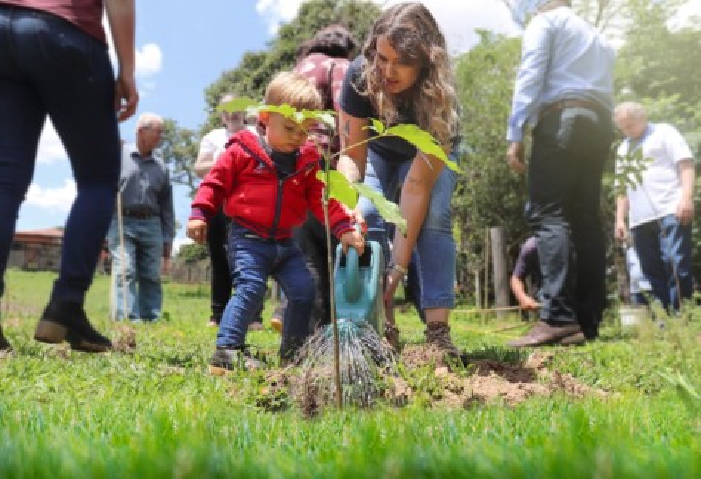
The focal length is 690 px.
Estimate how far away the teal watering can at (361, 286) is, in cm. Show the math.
Edge pixels: (377, 242), (377, 332)
Actual span ≈ 31.8 cm
Span in pixels = 332 - 242 = 90 px
Distance = focal length × actual span / span in pixels = 690 × 31.8 / 90 = 243.8 cm
